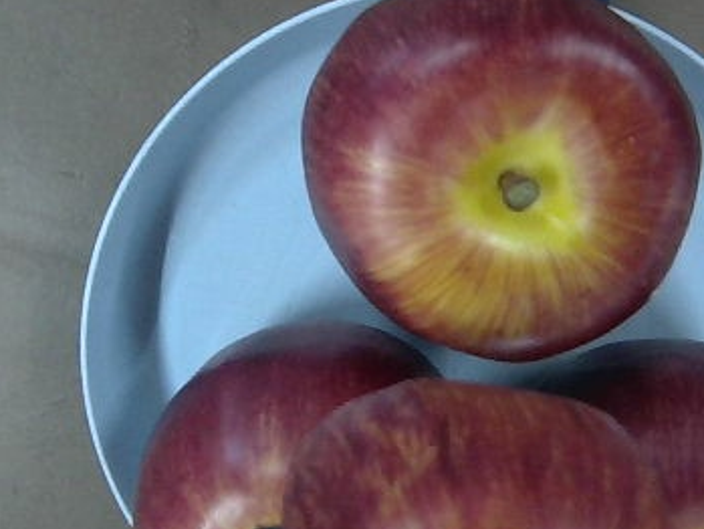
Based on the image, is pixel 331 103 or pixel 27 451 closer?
pixel 331 103

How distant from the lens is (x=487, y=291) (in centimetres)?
16.5

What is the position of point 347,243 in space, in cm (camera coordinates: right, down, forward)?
(-0.1, -0.4, 17.3)

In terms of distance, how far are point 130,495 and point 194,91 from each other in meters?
0.102

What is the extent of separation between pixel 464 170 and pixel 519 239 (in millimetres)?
16

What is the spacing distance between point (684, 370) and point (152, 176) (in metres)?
0.128

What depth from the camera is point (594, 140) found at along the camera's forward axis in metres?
0.159

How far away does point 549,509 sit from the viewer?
0.384 ft

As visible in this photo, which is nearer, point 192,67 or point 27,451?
point 192,67

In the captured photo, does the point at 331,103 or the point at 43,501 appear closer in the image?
the point at 331,103

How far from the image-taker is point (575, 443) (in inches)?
4.92

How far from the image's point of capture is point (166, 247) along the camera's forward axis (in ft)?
0.779

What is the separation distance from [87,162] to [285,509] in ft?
0.446

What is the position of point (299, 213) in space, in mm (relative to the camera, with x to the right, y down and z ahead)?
(-13, -13, 232)

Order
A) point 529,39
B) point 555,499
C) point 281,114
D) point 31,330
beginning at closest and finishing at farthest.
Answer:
point 555,499
point 529,39
point 281,114
point 31,330

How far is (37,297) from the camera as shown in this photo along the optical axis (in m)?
0.249

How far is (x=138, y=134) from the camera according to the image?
236 mm

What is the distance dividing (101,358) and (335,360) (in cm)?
6.8

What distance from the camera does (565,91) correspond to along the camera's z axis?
158 mm

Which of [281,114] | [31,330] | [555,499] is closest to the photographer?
[555,499]

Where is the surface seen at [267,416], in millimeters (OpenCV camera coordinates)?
(-17, 30, 186)

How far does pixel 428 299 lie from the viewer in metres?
0.169
